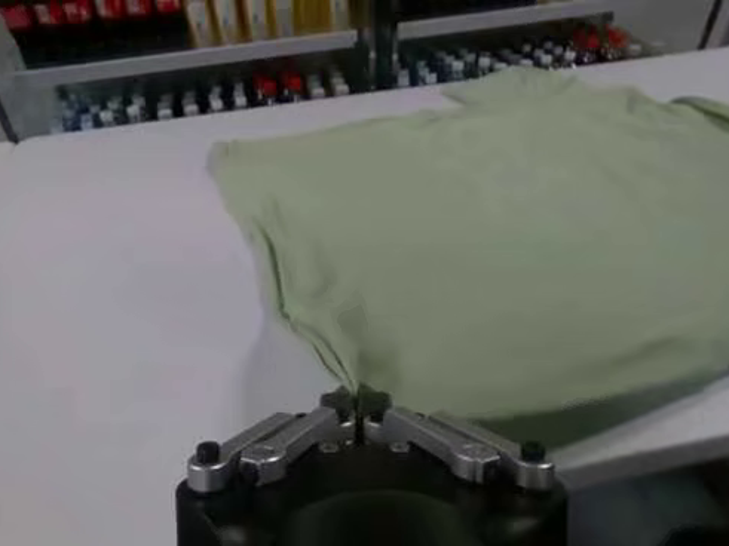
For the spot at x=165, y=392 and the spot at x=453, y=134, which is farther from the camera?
I think the spot at x=453, y=134.
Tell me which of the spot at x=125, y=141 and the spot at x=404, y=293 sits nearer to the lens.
It's the spot at x=404, y=293.
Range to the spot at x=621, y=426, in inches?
It's roughly 12.8in from the lens.
